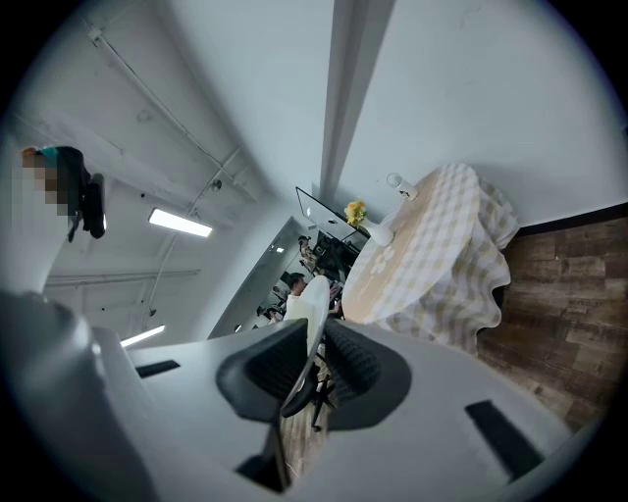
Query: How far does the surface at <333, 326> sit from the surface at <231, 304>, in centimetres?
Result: 470.4 centimetres
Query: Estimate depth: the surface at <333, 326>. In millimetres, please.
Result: 95 millimetres
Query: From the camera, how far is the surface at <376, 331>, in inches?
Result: 3.2 inches
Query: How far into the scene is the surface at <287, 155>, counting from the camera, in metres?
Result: 1.444 metres
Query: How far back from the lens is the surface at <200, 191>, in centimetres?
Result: 209.4 centimetres
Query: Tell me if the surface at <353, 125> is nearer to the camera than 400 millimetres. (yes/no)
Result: No
